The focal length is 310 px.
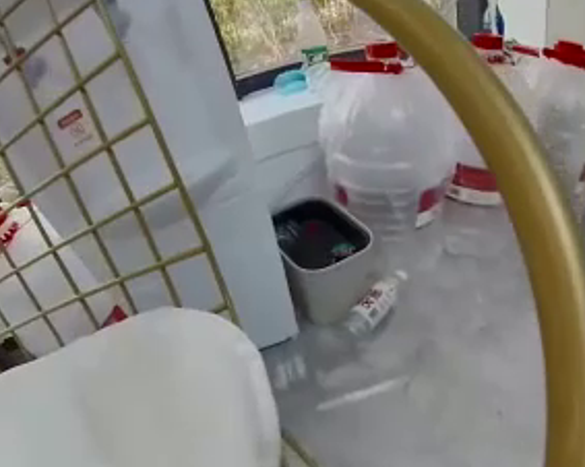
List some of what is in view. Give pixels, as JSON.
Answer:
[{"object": "cushion", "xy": [89, 412]}]

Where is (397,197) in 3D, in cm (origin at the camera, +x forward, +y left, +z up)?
(67.1, -21.8, 7.9)

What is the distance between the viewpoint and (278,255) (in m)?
0.540

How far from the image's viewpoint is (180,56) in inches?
13.06

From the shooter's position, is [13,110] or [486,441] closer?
[13,110]

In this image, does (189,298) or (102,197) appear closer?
(102,197)

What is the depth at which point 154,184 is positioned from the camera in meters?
0.394

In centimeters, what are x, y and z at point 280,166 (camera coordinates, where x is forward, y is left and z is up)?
(82.7, 2.9, 17.2)

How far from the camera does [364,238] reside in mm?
668

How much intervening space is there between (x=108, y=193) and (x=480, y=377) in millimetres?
740

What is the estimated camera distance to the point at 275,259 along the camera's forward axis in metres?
0.541

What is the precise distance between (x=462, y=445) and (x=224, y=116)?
64.9 centimetres

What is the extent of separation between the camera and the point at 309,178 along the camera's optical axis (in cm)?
86.7

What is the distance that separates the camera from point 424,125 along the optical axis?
618 mm

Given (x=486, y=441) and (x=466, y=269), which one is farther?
(x=466, y=269)

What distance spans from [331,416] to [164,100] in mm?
586

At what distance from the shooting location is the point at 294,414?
54.5cm

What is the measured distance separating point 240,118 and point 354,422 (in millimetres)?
544
